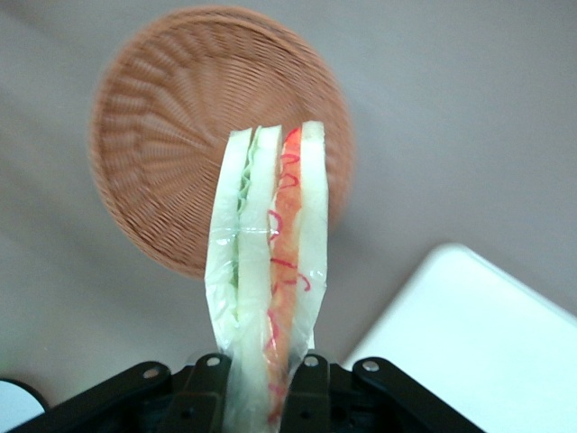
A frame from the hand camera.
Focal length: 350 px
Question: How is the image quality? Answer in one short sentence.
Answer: The image is slightly hazy, with washed-out colours.

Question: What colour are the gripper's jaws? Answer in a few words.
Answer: Black

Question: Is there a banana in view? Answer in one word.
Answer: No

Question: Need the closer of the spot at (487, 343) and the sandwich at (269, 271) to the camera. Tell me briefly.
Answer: The sandwich.

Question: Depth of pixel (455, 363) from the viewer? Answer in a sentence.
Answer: I'd say 18.2in.

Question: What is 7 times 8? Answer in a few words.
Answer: Fifty-six

